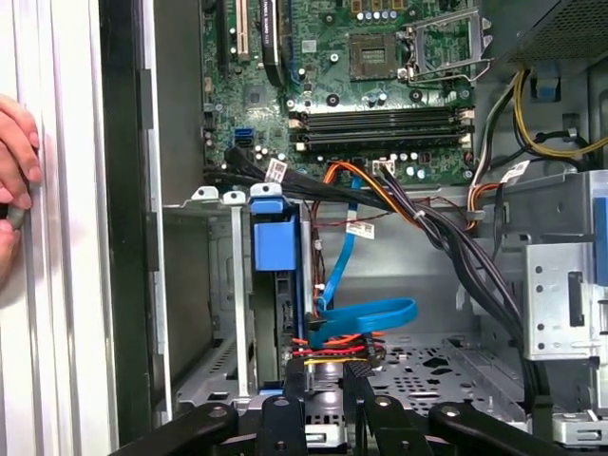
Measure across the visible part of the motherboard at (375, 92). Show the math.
True span ≈ 24.7 cm
Endpoints: (203, 92), (473, 92)
Apparent span = 473 − 203 = 270 px
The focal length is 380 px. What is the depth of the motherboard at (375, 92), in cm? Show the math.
Depth = focal length × true span / apparent span = 380 × 24.7 / 270 = 34.8 cm
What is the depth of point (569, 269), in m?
0.20
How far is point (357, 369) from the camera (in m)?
0.15
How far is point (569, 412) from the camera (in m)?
0.21
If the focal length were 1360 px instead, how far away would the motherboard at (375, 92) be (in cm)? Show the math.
Depth = focal length × true span / apparent span = 1360 × 24.7 / 270 = 124.4 cm
